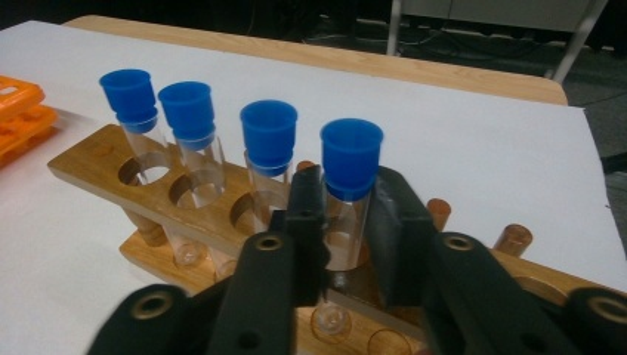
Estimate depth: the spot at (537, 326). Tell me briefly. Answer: Estimated at 0.048m.
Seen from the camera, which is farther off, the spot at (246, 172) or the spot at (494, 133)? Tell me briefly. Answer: I'd go with the spot at (494, 133).
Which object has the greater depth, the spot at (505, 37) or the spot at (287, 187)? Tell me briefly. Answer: My answer is the spot at (505, 37).
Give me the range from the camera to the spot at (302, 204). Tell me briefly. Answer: The camera is 0.079m from the spot at (302, 204).
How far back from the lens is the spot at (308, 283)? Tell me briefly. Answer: Around 0.079m.
